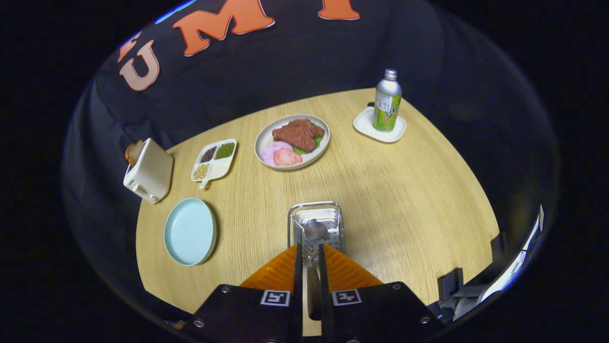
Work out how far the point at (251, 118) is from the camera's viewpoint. 612 mm
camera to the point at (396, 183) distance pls 324 mm
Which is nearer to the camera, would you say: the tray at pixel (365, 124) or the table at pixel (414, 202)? The table
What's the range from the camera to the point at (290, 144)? 437 mm
